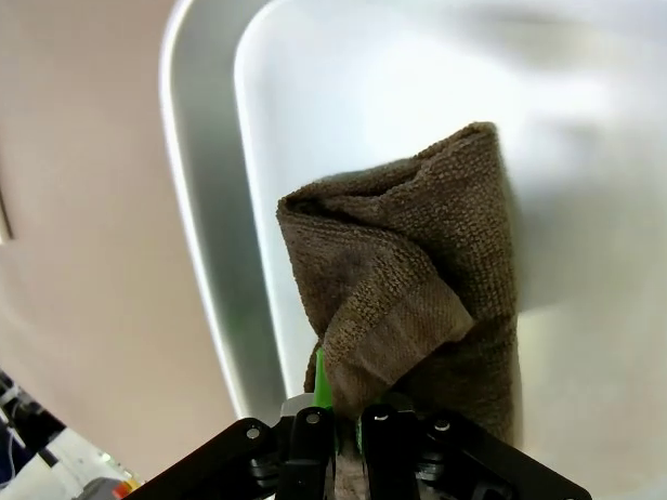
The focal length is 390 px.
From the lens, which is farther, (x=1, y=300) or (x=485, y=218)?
(x=1, y=300)

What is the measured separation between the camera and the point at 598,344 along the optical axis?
0.123m

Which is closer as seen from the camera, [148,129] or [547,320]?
[547,320]

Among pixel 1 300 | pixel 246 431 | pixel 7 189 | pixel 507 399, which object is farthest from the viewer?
pixel 1 300

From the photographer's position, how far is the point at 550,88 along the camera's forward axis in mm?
100

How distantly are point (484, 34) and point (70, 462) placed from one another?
84.4cm

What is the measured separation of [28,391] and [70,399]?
0.811 ft

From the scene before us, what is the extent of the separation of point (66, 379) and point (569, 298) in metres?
0.468

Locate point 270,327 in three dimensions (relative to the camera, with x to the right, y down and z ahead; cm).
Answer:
(-2.9, 3.5, 17.8)

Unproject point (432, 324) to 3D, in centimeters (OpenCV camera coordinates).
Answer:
(2.8, 2.1, 10.7)

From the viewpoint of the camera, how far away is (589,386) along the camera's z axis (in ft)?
0.427

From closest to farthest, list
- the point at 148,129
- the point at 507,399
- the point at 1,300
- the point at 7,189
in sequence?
1. the point at 507,399
2. the point at 148,129
3. the point at 7,189
4. the point at 1,300

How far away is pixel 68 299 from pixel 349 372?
0.270 m

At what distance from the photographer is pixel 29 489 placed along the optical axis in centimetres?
45.5

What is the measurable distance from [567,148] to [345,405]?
0.102 metres

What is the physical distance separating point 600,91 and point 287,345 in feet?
0.535

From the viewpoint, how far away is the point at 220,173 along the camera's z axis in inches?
5.62

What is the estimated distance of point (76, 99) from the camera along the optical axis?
0.179 metres

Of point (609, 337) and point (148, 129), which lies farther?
point (148, 129)

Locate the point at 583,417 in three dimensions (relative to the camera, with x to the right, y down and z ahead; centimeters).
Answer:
(10.8, 7.2, 13.6)

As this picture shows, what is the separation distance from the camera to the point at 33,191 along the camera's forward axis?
0.770 ft

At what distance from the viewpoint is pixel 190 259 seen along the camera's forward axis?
0.611 ft

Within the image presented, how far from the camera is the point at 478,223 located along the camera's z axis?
0.110 meters
